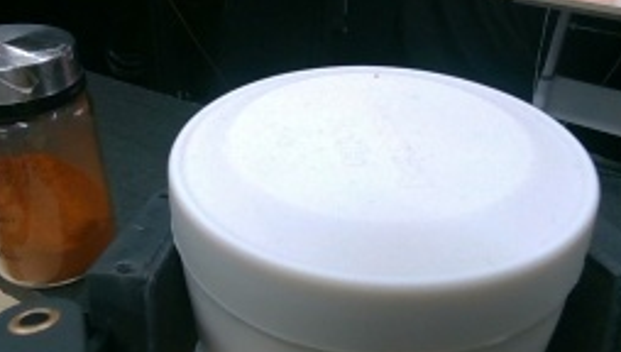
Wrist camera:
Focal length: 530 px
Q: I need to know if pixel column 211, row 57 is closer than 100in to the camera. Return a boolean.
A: True
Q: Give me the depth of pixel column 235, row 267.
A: 2.4in
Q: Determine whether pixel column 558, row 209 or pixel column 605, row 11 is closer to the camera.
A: Pixel column 558, row 209
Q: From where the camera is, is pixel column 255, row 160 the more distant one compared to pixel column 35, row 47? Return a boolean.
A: False
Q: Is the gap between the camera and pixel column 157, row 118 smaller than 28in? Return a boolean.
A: True
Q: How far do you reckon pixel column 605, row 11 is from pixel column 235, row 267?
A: 63.3in
